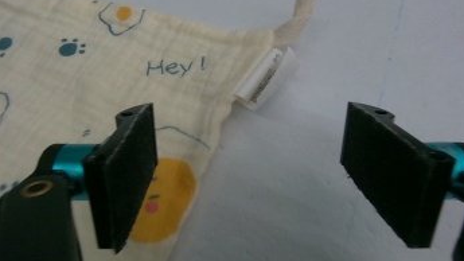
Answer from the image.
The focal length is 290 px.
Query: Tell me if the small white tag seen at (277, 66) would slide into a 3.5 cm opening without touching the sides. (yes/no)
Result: yes
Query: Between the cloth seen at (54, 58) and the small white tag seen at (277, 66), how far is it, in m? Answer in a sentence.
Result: The distance of the small white tag seen at (277, 66) from the cloth seen at (54, 58) is about 0.13 m.
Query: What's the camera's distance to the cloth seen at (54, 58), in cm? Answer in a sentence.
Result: Measured from the camera, the cloth seen at (54, 58) is 17 cm away.
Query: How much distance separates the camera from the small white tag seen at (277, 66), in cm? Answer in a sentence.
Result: The small white tag seen at (277, 66) lies at roughly 14 cm from the camera.
